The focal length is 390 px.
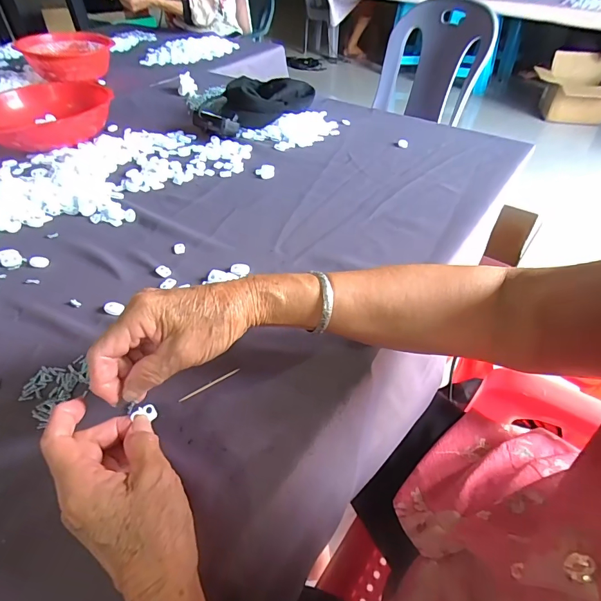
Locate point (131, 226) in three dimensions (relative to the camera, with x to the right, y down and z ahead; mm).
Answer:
(-239, -104, 553)

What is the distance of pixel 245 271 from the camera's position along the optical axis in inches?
18.94

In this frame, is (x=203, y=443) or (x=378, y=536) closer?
(x=203, y=443)

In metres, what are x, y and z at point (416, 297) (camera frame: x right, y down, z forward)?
(0.093, -0.002, 0.315)

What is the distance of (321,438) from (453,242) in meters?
0.332

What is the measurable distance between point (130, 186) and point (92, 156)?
125 mm

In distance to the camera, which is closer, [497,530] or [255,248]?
[497,530]

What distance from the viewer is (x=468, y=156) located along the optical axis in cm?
72.7

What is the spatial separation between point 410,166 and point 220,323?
0.541 m

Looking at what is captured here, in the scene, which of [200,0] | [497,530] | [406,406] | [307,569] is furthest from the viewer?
[200,0]

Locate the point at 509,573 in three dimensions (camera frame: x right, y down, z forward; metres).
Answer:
(0.121, 0.158, 0.227)

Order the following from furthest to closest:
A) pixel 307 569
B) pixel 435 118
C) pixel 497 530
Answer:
pixel 435 118 > pixel 307 569 > pixel 497 530

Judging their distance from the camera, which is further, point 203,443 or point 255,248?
point 255,248

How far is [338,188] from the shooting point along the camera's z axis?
0.630m

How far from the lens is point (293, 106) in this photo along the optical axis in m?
0.795

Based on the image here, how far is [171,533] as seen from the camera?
0.754 feet

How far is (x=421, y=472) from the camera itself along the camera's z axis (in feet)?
1.245

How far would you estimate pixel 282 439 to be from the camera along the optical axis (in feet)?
1.085

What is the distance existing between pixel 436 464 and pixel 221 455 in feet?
0.697

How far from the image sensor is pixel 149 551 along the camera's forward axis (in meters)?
0.222

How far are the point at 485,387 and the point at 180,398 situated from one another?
32.1 cm

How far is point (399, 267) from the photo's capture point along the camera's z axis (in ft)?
1.085

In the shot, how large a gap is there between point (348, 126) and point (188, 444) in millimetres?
730
